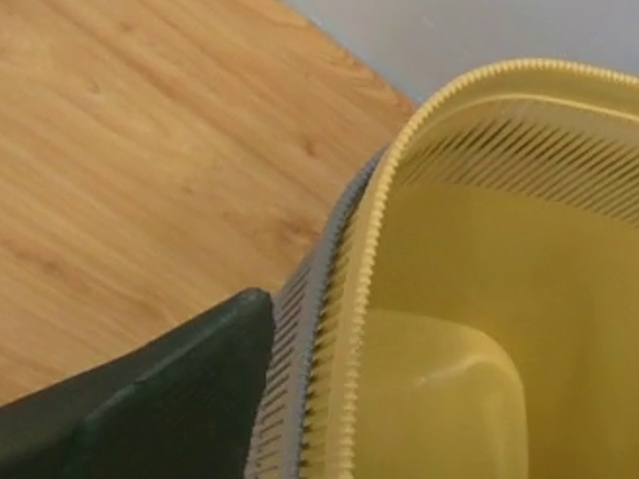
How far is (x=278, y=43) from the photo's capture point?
651 mm

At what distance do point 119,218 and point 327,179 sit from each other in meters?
0.145

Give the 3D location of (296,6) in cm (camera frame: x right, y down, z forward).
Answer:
(-1.6, -18.2, 66.2)

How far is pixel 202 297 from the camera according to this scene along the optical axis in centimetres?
58.3

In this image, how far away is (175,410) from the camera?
113 millimetres

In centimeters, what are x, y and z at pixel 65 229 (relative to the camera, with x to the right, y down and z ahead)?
(-15.4, -0.7, 57.1)

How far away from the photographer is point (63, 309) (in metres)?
0.557

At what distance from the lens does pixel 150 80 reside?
61.4cm

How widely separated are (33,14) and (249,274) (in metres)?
0.224

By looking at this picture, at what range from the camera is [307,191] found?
2.052 feet

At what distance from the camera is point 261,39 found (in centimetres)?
64.7

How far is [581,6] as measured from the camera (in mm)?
498

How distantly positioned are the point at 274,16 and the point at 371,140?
0.120 m

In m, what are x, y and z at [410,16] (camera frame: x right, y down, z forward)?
(0.066, -0.161, 0.596)

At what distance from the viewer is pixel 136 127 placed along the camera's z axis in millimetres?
602
